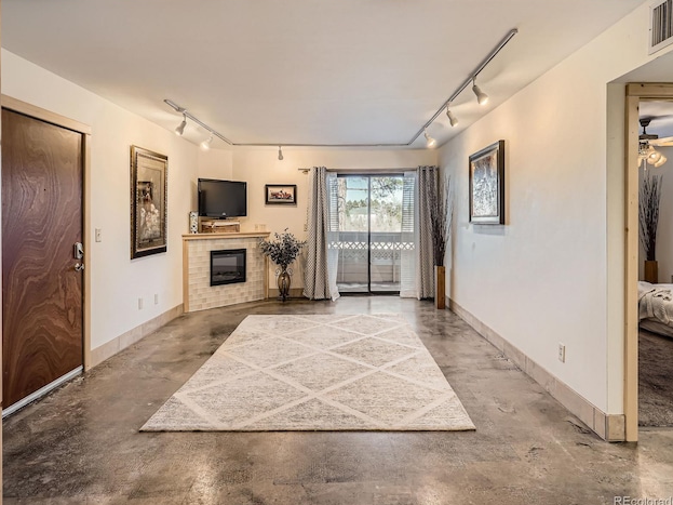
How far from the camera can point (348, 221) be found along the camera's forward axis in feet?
23.4

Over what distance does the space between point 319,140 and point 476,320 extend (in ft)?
10.5

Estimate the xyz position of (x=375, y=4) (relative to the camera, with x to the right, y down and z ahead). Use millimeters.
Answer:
(204, -1299, 2164)

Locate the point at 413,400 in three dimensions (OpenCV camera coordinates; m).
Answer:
(0.53, 1.02, 2.86)

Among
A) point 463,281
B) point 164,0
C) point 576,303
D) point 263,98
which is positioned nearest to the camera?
point 164,0

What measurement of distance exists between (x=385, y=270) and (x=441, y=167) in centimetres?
199

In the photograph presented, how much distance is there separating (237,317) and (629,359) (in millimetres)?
4397

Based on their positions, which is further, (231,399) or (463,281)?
(463,281)

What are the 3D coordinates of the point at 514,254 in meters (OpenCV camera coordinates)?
(1.62, 0.02, 3.76)

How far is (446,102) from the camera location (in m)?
3.97

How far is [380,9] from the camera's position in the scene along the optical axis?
7.26 ft

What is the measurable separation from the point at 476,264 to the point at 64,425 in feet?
13.7

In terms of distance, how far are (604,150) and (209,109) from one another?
3504 mm

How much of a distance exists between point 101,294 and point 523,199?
3.87m

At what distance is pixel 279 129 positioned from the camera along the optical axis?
203 inches

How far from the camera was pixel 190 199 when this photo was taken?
6.13m

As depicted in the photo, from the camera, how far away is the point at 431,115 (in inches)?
176

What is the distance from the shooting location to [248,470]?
6.87 ft

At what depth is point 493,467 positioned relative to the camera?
6.89 ft

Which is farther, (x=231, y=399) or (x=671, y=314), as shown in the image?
(x=671, y=314)

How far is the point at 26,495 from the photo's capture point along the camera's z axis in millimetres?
1903

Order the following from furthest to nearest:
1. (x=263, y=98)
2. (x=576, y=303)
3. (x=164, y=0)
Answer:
1. (x=263, y=98)
2. (x=576, y=303)
3. (x=164, y=0)

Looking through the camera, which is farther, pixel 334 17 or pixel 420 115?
pixel 420 115
